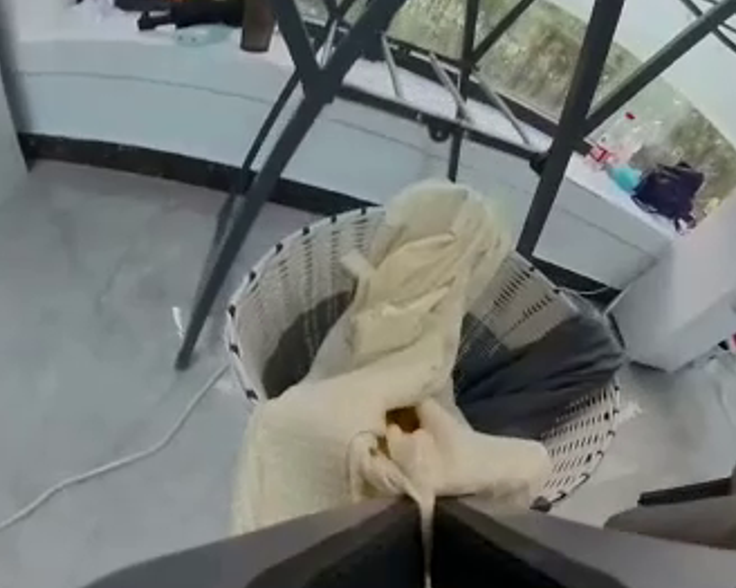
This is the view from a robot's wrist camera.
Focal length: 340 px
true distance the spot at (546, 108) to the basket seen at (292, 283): 111.8 cm.
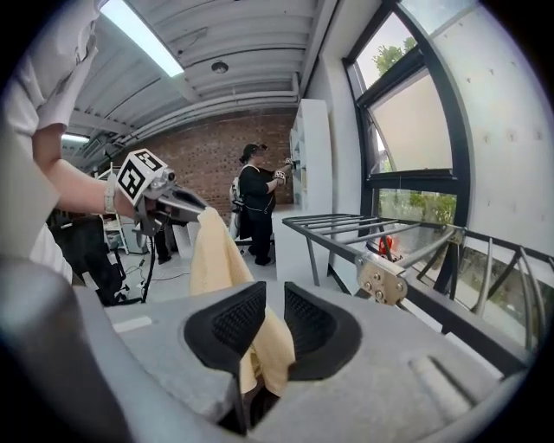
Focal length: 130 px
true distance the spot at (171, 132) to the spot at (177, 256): 265.2 cm.
